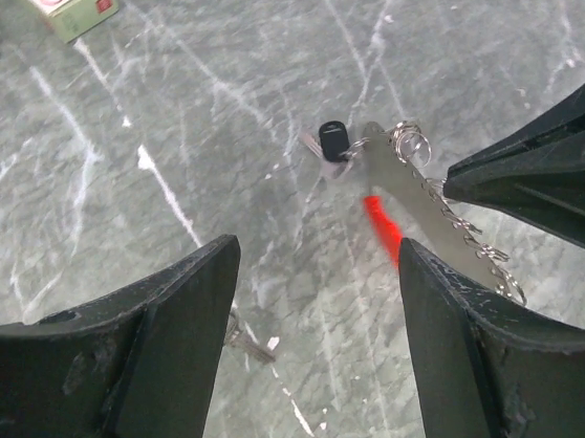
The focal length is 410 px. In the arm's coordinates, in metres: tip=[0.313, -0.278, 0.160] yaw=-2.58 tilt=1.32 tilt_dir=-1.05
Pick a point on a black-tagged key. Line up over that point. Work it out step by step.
Black-tagged key: pixel (333, 139)
Spot straight below the gripper: (301, 317)
Offset right in the image ≈ 0.018 m
Offset up in the image ≈ 0.136 m
Image right, in the arm's axes = (cos(yaw), sin(yaw)) = (cos(-2.58), sin(-2.58)) = (-0.846, -0.533)
Image up, in the arm's axes = (-sin(yaw), cos(yaw)) = (0.533, -0.846)
Move = offset right · image right + offset up · image up = 0.018 · (-0.846, -0.533) + 0.136 · (0.533, -0.846) = (0.057, -0.125) m
New position = tip + move = (0.313, -0.278) + (0.057, -0.125) = (0.370, -0.403) m
Length of the move = √(0.057² + (-0.125)²) = 0.137 m
Already lined up (within 0.02 m)? 0.137 ≥ 0.02, so no
